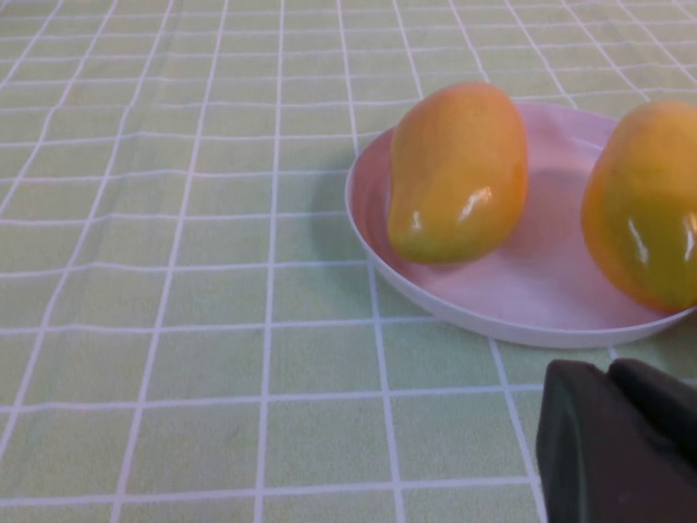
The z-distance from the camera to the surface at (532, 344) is 27 centimetres.
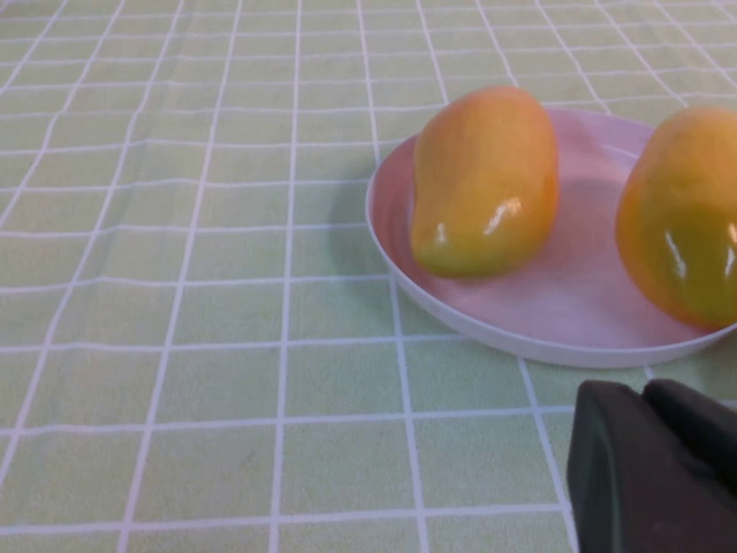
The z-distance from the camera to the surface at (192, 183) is 38 centimetres.
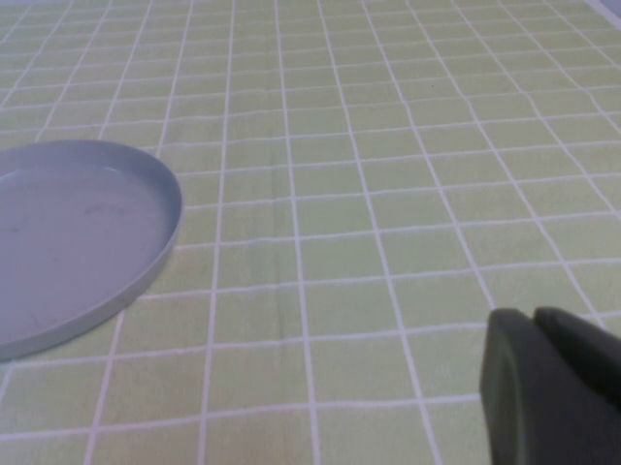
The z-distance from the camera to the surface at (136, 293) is 33 centimetres.
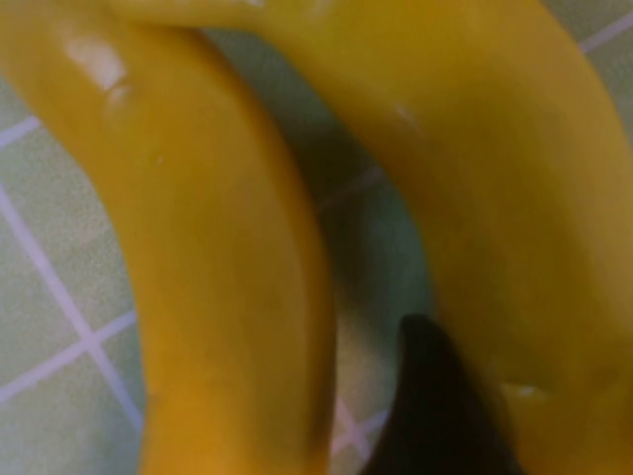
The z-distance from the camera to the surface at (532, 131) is 9 centimetres.
